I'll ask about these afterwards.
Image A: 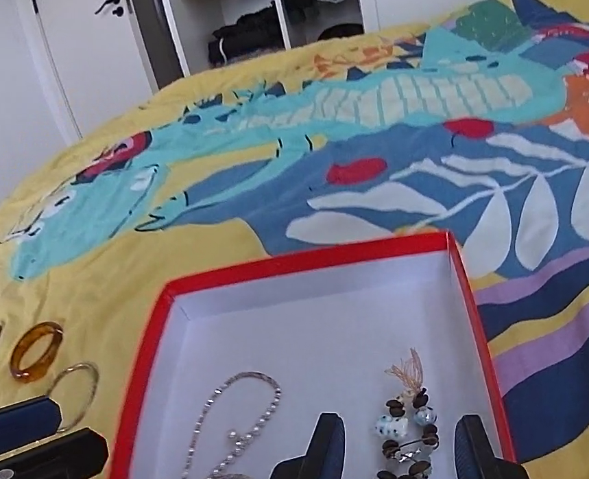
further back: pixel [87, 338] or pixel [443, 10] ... pixel [443, 10]
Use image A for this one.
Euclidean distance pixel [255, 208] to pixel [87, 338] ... 20.4 centimeters
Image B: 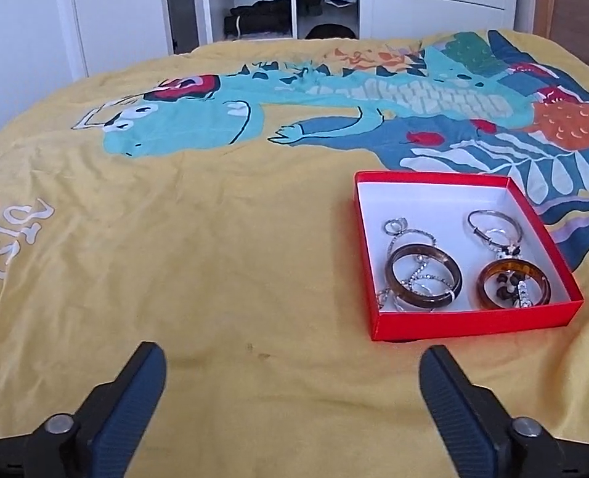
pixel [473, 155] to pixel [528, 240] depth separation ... 13.6 centimeters
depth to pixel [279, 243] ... 40.0 centimeters
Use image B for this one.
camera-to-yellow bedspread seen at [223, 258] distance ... 39.1 centimeters
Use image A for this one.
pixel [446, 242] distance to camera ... 25.4 centimeters
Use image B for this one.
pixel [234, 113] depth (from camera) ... 70.2 centimeters
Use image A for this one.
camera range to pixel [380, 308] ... 26.8 centimeters
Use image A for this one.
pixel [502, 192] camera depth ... 32.3 centimeters
